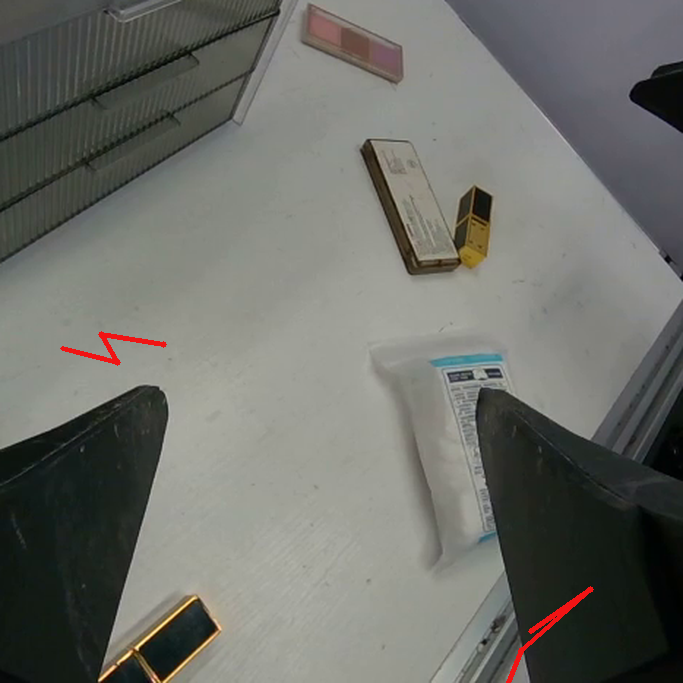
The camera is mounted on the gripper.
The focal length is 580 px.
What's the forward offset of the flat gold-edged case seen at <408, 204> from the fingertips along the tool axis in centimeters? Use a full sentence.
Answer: To be level with the flat gold-edged case seen at <408, 204>, the gripper must still advance 31.5 centimetres.
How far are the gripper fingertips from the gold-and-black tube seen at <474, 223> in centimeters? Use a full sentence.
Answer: The Euclidean distance from the gripper fingertips to the gold-and-black tube seen at <474, 223> is 38.9 centimetres.
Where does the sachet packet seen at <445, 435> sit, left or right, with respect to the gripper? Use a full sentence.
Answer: From the hand's current position, the sachet packet seen at <445, 435> is to the right.
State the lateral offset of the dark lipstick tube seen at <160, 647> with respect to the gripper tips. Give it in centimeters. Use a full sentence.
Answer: The sideways correction needed to align the end effector with the dark lipstick tube seen at <160, 647> is 8.0 centimetres to the left.
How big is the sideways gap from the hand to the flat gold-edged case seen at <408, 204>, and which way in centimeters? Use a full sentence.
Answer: The TCP must translate sideways to align with the flat gold-edged case seen at <408, 204>, by 6.2 centimetres to the right.
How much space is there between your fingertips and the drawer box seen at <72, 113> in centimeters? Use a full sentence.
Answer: Measured from the fingertips, the drawer box seen at <72, 113> is 21.6 centimetres away.
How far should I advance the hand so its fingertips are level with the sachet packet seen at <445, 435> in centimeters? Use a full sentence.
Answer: For the fingertips to be even with the sachet packet seen at <445, 435>, the arm must advance 11.0 centimetres.
